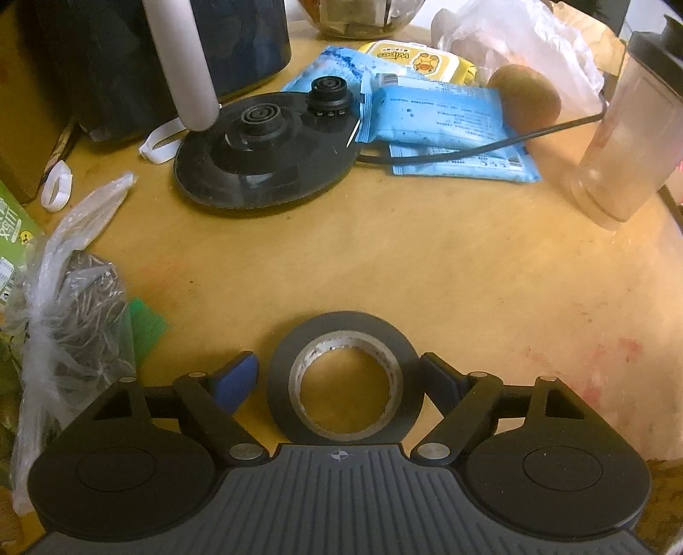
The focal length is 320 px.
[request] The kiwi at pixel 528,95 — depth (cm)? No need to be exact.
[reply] 21 cm.
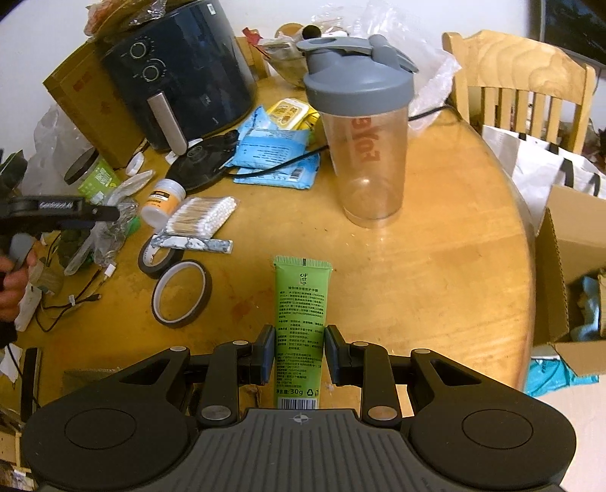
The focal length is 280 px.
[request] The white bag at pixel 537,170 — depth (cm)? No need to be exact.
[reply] 31 cm.
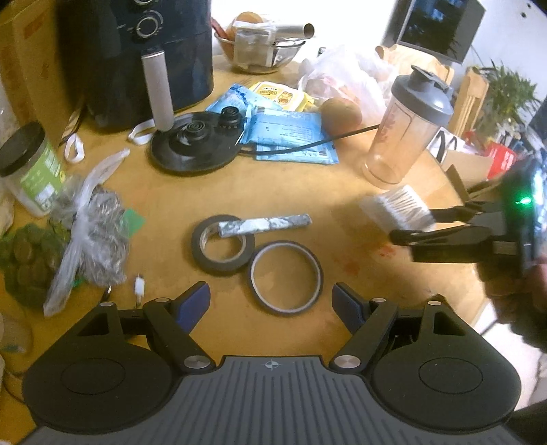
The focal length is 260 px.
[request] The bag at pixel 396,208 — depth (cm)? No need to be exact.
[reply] 25 cm.
